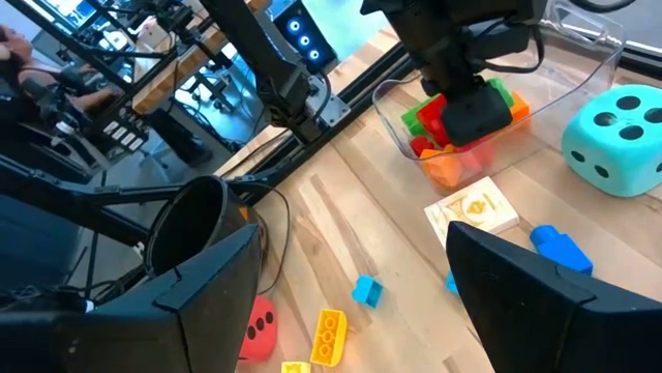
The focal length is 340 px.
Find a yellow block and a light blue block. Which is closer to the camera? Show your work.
Yellow block: at (332, 322), depth ≈ 43.3 cm
Light blue block: at (612, 135), depth ≈ 31.3 cm
Depths: 31.3 < 43.3
Answer: light blue block
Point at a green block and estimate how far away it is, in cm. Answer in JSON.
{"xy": [415, 125], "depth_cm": 48.5}
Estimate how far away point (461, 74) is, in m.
0.351
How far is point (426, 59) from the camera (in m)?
0.337
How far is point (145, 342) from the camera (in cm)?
4.9
